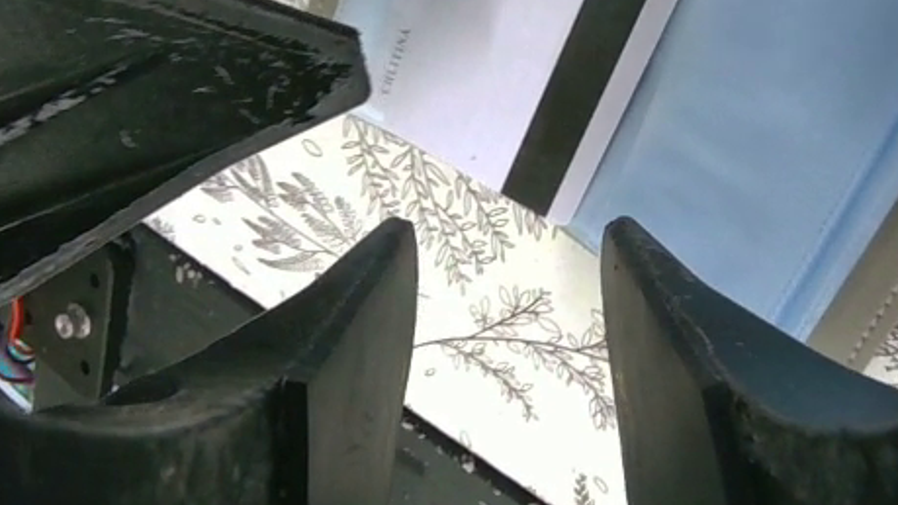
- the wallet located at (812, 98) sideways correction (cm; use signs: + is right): 5.8
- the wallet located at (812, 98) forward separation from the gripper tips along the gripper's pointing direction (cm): 2.8
